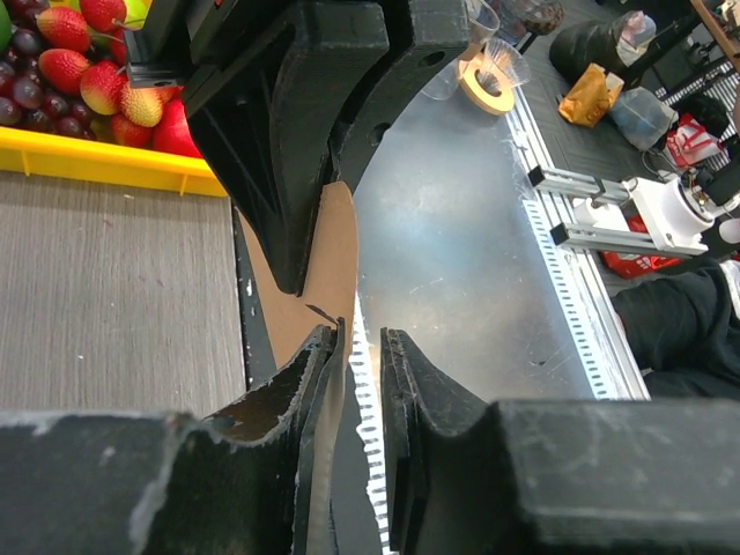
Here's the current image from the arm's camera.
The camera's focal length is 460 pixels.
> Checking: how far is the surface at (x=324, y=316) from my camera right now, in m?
0.175 m
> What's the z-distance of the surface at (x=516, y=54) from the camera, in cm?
77.3 cm
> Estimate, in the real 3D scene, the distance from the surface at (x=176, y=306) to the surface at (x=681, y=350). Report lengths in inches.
36.8 in
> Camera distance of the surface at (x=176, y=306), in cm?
40.4 cm
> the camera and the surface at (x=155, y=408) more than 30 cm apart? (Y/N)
Y
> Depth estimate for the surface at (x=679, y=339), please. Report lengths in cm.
87.6 cm
